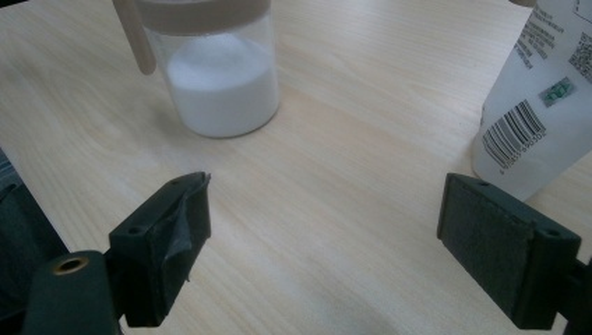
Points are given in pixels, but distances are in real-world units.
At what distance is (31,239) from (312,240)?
0.274m

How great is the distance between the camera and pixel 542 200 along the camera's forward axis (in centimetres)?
17.1

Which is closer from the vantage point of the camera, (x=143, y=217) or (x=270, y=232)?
(x=143, y=217)

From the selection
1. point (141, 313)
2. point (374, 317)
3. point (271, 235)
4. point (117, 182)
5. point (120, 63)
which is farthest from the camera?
point (120, 63)

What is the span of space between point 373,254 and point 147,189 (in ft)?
0.460

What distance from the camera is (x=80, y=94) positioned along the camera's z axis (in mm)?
266

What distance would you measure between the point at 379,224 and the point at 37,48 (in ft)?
1.317

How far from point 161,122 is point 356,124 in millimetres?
149

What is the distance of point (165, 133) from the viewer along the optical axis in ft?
0.738

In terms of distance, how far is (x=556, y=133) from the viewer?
0.449ft

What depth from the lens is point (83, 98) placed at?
26.1 cm

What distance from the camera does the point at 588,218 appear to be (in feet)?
0.534

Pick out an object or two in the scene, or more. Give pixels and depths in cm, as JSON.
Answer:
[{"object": "mug", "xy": [215, 77], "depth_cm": 18.2}, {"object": "carton", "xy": [536, 105], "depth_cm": 14.8}]

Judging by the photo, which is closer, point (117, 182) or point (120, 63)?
point (117, 182)

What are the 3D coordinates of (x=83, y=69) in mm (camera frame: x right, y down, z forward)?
(-208, -96, 295)

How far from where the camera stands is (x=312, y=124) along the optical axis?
22.4 centimetres

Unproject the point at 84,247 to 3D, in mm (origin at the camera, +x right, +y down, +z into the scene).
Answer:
(-114, 43, 163)

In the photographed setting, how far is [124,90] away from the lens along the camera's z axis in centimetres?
26.8
